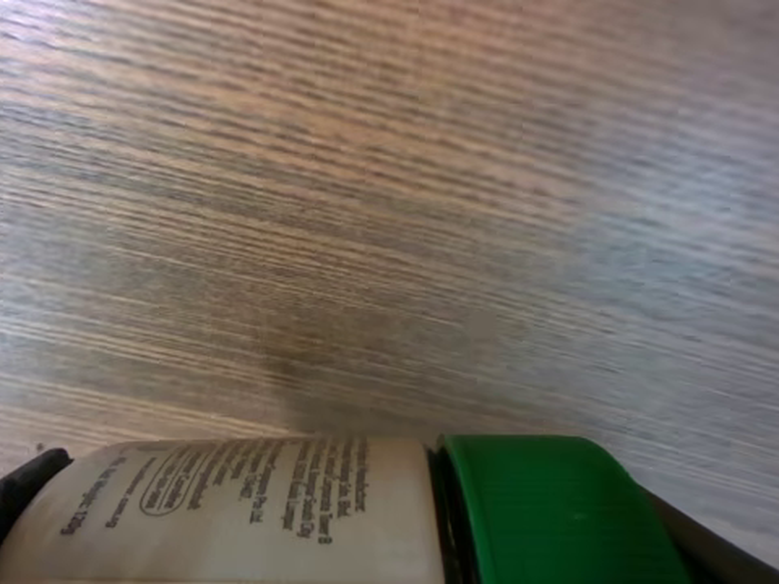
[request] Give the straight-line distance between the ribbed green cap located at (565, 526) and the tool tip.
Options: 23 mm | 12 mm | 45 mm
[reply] 45 mm
